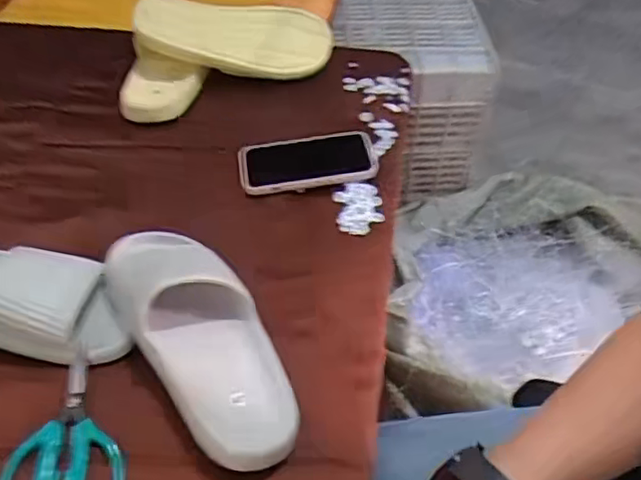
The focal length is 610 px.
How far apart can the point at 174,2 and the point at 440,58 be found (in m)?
0.486

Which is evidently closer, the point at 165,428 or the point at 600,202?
the point at 165,428

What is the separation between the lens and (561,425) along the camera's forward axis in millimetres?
378

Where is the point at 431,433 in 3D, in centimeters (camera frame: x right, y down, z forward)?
(9.2, 16.0, 51.5)

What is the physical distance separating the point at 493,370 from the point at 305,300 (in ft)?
1.374

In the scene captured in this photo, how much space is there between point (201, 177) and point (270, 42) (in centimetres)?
22.9

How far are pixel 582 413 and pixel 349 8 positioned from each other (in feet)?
3.566

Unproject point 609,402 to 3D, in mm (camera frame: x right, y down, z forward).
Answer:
(173, 97, 374)

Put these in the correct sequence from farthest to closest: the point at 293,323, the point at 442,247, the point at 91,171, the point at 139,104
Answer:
the point at 442,247, the point at 139,104, the point at 91,171, the point at 293,323

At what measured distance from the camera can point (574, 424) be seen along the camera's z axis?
0.375 m

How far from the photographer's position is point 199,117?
77.6 cm

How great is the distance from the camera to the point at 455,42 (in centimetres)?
106.5

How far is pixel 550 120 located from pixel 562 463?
1527 millimetres

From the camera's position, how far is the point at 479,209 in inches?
44.11

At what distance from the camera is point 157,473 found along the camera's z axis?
1.581 feet

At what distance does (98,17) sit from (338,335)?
1043 millimetres

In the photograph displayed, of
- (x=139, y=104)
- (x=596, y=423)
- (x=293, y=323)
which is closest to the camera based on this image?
(x=596, y=423)

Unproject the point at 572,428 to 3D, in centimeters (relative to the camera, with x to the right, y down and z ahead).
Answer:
(15.1, 11.3, 37.4)

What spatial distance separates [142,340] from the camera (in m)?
0.520

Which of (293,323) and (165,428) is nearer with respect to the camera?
(165,428)

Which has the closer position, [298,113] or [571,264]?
[298,113]

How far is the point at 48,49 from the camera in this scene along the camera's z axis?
0.852 m

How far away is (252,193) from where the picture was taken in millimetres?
675
